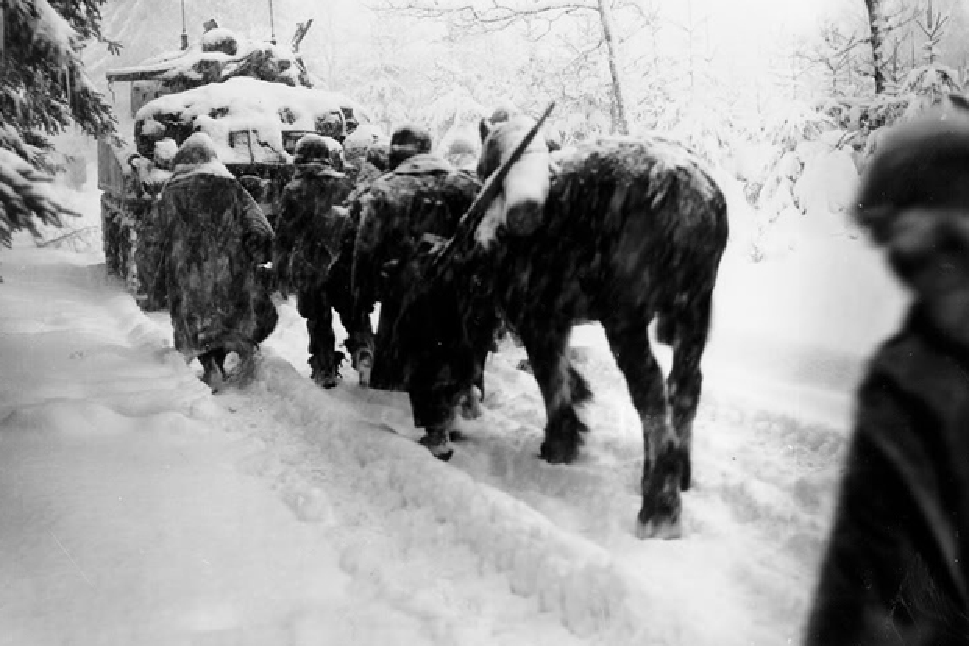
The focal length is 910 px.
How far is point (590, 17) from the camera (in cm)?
314.5
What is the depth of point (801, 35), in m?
2.661
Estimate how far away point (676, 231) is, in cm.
346.6
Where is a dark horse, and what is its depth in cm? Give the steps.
Position in the image: (621, 283)
Edge pixels: (590, 145), (662, 535)
Span in pixels = √((662 − 590)² + (535 − 145)²) = 397 px
Physical span ≈ 159.2 cm
Depth = focal length × physical span / span in pixels = 910 × 159.2 / 397 = 364.9 cm
